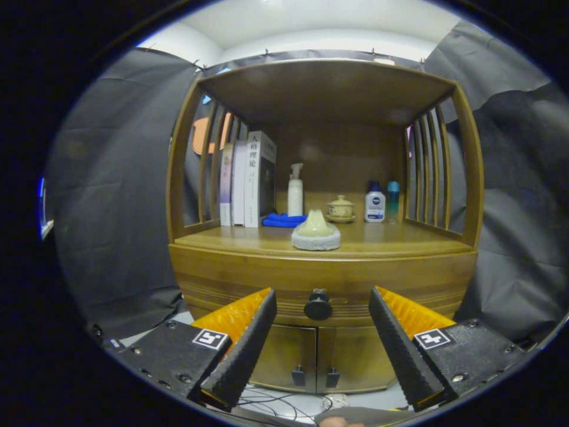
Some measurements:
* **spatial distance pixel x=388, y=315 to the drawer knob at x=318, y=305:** 132 mm.
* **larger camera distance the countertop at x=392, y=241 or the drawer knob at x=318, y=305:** The countertop.
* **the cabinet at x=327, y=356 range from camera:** 248 mm.
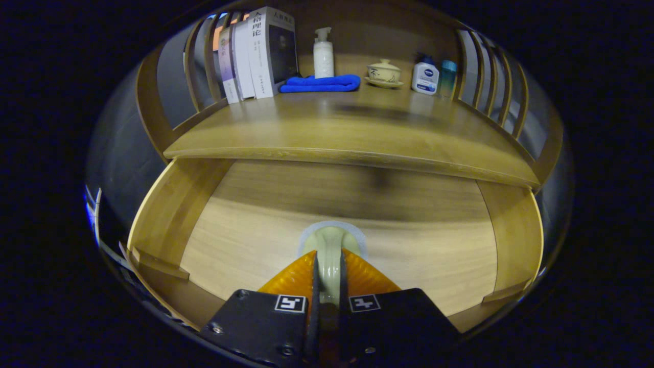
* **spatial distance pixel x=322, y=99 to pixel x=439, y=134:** 155 mm.
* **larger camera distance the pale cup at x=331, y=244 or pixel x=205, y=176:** Pixel x=205, y=176.
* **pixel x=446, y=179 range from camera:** 242 mm.
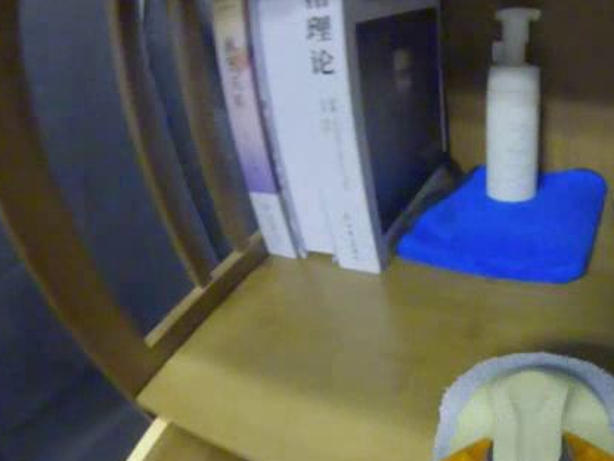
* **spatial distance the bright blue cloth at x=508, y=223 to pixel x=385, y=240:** 93 mm.
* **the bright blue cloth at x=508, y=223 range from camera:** 329 mm.
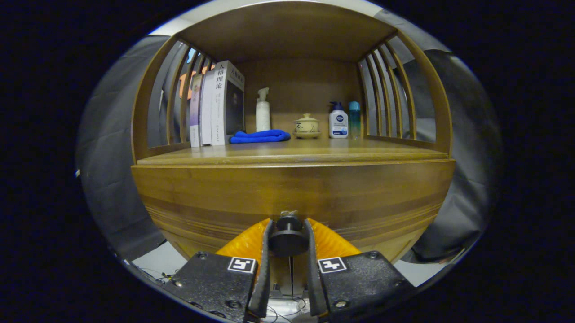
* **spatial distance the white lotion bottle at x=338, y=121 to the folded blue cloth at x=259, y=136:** 254 mm.
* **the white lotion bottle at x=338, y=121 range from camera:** 423 mm.
